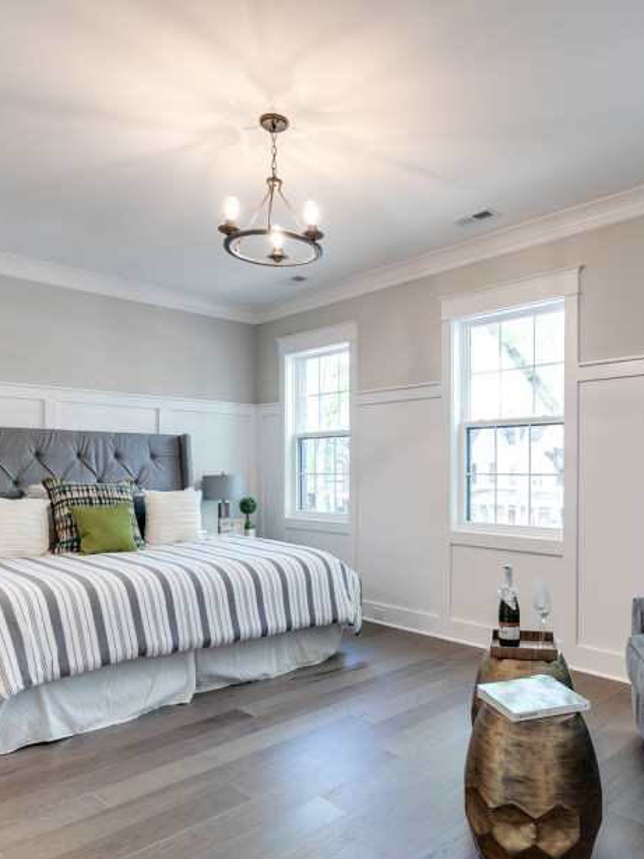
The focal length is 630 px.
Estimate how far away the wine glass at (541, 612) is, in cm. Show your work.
Endpoints: (543, 578), (543, 639)
True size ≈ 21.1 cm
Apparent size = 639 − 578 = 61 px
Distance from the camera = focal length × true size ÷ apparent size = 630 × 21.1 ÷ 61 = 217.9 cm
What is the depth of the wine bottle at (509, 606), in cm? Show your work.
Endpoints: (508, 565), (508, 646)
True size ≈ 28.2 cm
Apparent size = 646 − 565 = 81 px
Distance from the camera = focal length × true size ÷ apparent size = 630 × 28.2 ÷ 81 = 219.3 cm
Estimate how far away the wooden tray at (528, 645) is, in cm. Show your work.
Endpoints: (489, 645), (557, 648)
True size ≈ 23.3 cm
Apparent size = √((557 − 489)² + (648 − 645)²) = 68 px
Distance from the camera = focal length × true size ÷ apparent size = 630 × 23.3 ÷ 68 = 215.9 cm
